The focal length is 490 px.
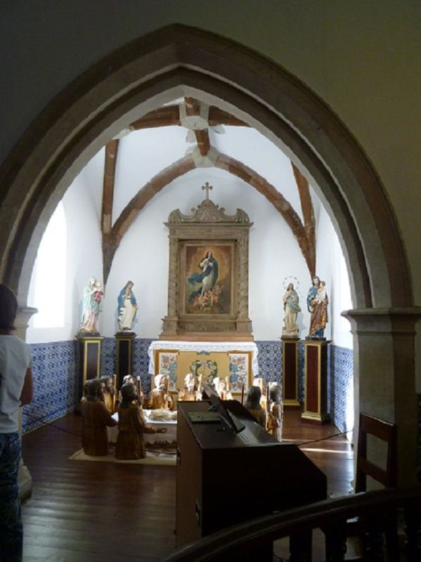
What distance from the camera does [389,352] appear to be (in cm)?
360

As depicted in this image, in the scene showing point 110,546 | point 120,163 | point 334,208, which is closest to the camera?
point 110,546

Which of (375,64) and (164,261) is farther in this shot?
(164,261)

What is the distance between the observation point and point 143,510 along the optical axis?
13.8 feet

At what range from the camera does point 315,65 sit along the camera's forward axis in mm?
3887

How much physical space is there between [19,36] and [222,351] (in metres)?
6.96

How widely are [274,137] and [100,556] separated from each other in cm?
358

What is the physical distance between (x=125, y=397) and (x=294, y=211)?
617 cm

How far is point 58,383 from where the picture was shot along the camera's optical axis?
28.4ft

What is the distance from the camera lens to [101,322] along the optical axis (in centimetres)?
1111

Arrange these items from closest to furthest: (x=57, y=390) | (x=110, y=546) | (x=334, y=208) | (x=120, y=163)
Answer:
(x=110, y=546), (x=334, y=208), (x=57, y=390), (x=120, y=163)

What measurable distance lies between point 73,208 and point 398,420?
24.7 ft

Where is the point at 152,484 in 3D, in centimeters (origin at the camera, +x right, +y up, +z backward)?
(-59, -206, -495)

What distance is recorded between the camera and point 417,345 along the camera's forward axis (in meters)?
3.61

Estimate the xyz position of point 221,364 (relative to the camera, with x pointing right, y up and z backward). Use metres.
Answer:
(0.21, -1.68, -9.81)

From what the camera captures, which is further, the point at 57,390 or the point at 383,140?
the point at 57,390

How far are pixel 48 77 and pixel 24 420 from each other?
5194mm

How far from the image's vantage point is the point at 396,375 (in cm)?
355

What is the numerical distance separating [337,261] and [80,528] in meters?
6.34

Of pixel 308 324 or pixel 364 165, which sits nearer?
pixel 364 165

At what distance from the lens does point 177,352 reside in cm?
991

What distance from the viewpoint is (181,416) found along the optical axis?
127 inches

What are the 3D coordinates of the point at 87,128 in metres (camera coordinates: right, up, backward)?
(-1.10, 1.37, -4.38)
